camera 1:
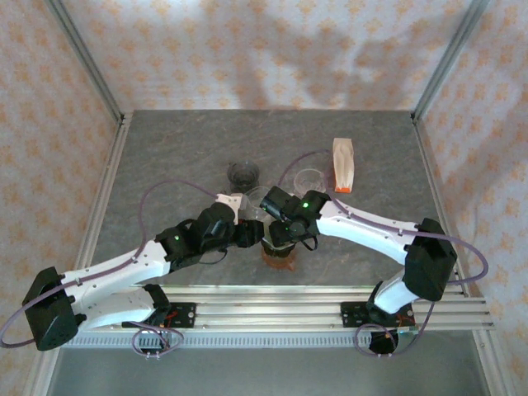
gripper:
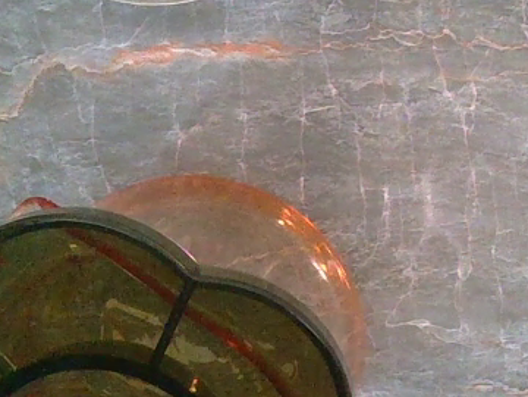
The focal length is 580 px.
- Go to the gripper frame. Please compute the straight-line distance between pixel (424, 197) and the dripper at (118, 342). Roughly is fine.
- 12 cm.
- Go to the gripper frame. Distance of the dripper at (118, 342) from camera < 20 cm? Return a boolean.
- True
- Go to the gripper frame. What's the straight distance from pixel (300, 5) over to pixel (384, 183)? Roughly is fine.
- 6 cm.
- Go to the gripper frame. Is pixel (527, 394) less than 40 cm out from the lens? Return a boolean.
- True
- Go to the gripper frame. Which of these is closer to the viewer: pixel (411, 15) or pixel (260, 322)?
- Pixel (260, 322).
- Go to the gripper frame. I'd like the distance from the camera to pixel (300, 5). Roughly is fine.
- 18 cm.
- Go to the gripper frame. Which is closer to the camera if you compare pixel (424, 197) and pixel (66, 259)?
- Pixel (66, 259).
